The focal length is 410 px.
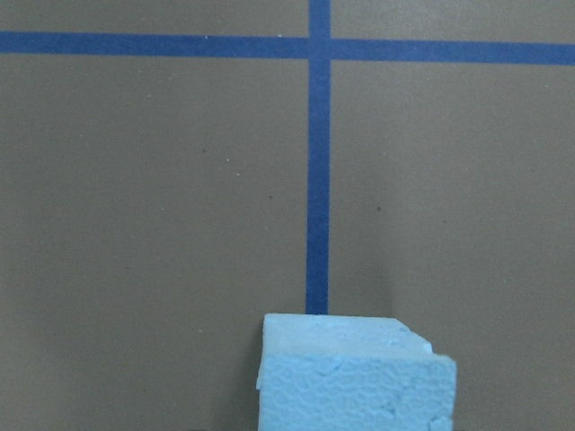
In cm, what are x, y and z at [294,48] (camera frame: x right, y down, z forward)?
(0.3, -7.6, 19.0)

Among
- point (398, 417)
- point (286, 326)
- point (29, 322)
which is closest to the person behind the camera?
point (398, 417)

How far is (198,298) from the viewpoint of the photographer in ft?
0.609

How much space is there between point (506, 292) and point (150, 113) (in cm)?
18.1

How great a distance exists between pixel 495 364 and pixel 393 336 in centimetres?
6.9

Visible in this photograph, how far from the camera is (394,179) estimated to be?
189 millimetres

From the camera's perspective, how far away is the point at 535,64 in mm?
192

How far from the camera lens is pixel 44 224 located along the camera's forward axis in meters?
0.186

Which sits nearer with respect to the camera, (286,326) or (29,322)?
(286,326)

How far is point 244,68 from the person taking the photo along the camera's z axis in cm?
19.0

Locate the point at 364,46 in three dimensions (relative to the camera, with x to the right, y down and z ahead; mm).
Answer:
(35, -77, 191)

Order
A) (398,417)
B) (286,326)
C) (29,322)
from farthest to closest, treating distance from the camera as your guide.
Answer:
(29,322), (286,326), (398,417)

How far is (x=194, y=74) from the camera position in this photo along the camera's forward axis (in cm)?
18.9

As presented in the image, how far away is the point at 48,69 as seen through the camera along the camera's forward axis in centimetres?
18.8

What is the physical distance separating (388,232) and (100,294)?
0.133 meters

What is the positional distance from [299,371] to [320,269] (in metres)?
0.071

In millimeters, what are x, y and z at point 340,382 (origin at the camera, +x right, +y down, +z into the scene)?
(16, 49, 121)

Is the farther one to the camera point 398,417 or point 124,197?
point 124,197

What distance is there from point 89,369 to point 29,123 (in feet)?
0.375

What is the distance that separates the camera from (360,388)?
0.121 m

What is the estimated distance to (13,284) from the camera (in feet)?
0.606
